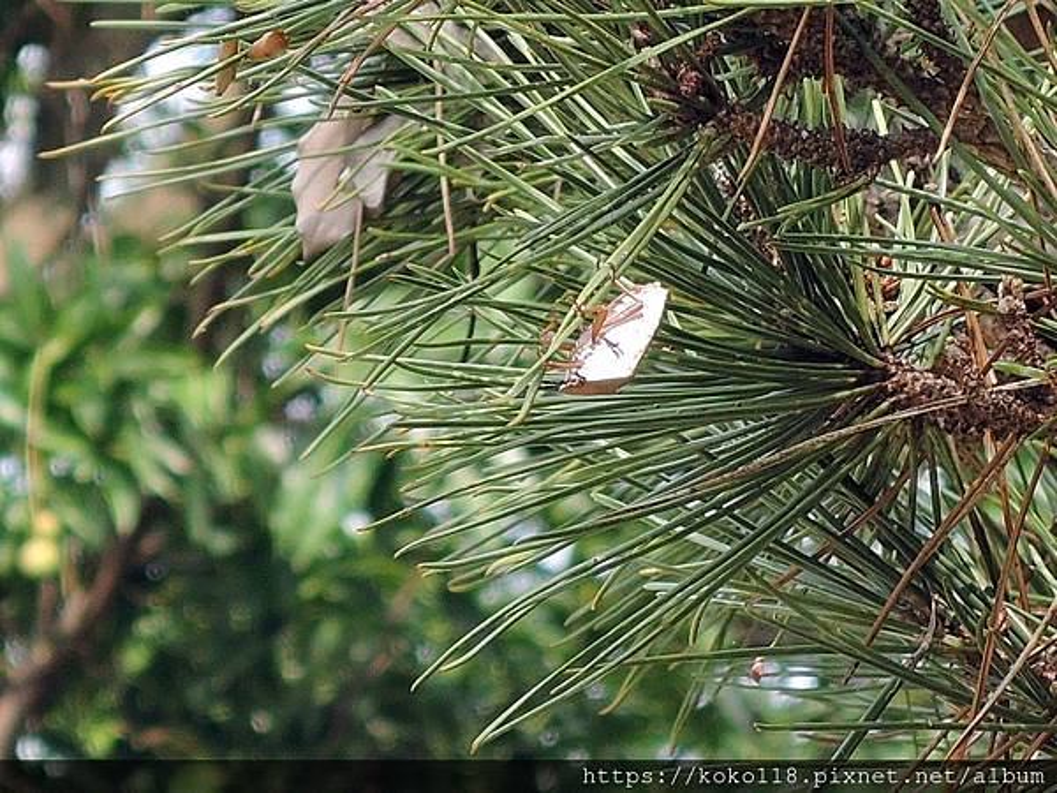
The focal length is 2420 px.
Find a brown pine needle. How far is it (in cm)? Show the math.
Position in the image: (772, 103)
Endpoints: (735, 200), (809, 6)
Apparent size = sqrt((809 - 735)^2 + (200 - 6)^2) = 208 px
Physical size: about 4.5 cm
Depth = focal length * physical size / apparent size = 2420 * 4.5 / 208 = 52.4 cm
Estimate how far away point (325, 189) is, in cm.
67.6
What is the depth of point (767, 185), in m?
0.599
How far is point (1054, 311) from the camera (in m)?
0.572
